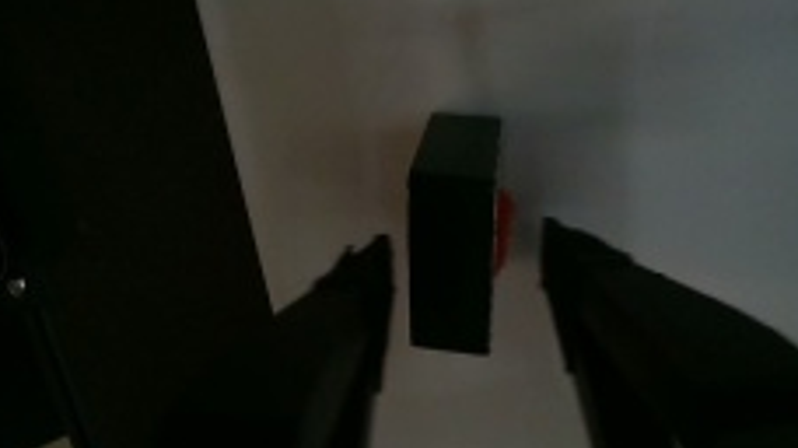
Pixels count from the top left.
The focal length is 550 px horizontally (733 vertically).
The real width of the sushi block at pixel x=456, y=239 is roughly 2.1 centimeters.
